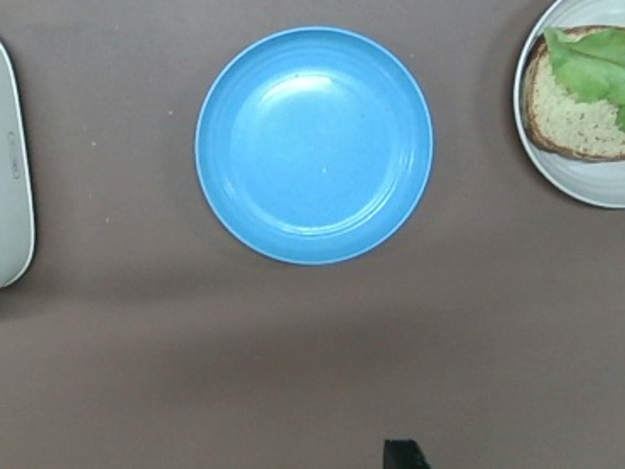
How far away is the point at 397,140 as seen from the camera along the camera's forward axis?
0.57m

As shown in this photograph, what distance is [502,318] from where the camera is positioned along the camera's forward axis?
24.46 inches

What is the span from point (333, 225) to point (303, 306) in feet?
0.26

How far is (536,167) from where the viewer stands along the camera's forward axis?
23.58 inches

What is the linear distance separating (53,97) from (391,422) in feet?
1.40

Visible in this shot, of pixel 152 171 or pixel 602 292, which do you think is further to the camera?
pixel 602 292

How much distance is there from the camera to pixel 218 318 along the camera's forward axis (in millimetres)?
593

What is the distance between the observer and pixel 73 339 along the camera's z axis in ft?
1.91

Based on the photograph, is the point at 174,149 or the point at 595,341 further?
the point at 595,341

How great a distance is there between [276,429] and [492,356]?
0.689ft

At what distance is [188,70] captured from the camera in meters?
0.55

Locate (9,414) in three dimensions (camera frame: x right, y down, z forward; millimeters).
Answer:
(-283, 169, 588)

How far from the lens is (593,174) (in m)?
0.60

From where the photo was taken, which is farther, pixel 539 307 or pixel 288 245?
pixel 539 307

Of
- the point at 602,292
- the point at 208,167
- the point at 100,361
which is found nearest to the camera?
the point at 208,167

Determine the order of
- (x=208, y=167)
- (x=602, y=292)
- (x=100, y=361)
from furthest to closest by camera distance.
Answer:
(x=602, y=292)
(x=100, y=361)
(x=208, y=167)

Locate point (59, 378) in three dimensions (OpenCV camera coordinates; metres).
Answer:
(-0.233, 0.134, 0.587)

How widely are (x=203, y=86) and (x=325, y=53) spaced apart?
107 millimetres

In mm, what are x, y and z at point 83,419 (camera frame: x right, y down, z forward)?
(-214, 173, 597)

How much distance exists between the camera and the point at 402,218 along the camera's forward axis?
1.878 ft

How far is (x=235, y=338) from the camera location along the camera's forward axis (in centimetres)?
59.8

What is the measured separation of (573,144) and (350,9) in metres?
0.22

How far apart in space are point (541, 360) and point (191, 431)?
32.9 centimetres
